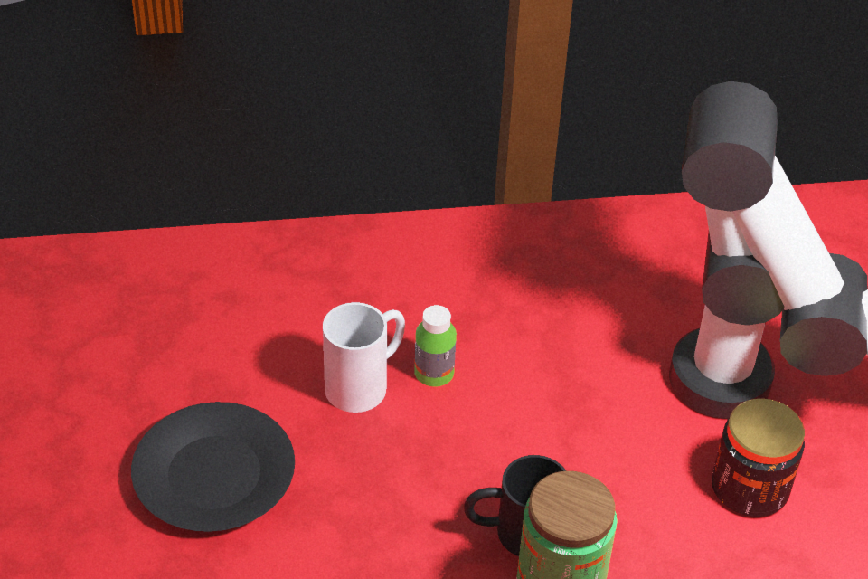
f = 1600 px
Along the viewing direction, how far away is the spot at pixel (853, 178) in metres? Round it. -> The spot at pixel (853, 178) sits 3.4 m from the camera.
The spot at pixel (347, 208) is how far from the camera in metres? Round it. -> From the lens, the spot at pixel (347, 208) is about 3.3 m away.
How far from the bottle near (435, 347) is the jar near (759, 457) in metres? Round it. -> The distance separating the jar near (759, 457) and the bottle near (435, 347) is roughly 0.4 m.
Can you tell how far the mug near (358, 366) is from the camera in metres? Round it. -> The mug near (358, 366) sits 1.7 m from the camera.
